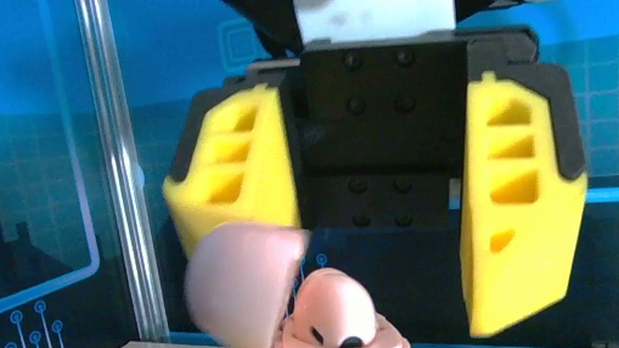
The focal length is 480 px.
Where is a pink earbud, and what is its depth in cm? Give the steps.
Position in the image: (333, 315)
Edge pixels: (294, 309), (373, 309)
Span in pixels = 373 − 294 = 79 px
Physical span ≈ 1.2 cm
Distance from the camera = focal length × physical span / span in pixels = 480 × 1.2 / 79 = 7.3 cm
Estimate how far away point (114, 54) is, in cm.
79.6
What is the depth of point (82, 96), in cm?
77.4
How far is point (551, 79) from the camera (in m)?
0.120
